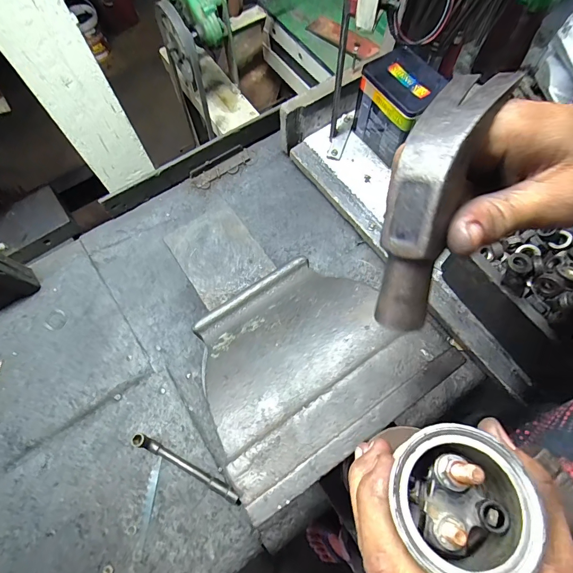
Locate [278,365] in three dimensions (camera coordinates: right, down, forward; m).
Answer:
(-0.006, 0.066, 0.298)

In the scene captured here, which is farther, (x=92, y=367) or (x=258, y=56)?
(x=258, y=56)

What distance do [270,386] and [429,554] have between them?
0.160m

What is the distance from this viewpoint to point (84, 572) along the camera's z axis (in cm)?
46.5

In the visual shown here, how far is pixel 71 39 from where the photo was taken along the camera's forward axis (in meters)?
0.507

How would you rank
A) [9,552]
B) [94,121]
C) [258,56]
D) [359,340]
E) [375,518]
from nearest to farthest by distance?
[375,518] → [359,340] → [9,552] → [94,121] → [258,56]

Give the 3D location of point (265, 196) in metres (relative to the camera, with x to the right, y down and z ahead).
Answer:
(-0.040, -0.172, 0.685)

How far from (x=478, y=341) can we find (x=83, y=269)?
656 mm

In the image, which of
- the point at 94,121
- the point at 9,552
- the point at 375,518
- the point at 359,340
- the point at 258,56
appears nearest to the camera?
the point at 375,518

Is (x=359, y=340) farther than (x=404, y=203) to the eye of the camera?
Yes

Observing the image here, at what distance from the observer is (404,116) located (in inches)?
21.33

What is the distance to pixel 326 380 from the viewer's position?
0.284 meters

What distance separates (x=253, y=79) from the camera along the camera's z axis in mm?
1294

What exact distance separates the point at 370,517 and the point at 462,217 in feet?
0.467

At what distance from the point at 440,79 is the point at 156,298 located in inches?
22.61

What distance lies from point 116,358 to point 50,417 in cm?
12.1

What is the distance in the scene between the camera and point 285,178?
2.307 feet

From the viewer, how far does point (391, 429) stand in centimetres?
25.2

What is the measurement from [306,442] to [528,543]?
5.52 inches

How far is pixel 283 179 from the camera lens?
2.304ft

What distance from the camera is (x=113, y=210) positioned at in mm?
643

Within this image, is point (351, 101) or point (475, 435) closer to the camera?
point (475, 435)

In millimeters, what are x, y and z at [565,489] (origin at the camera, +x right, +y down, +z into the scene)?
(191, 139, 244)
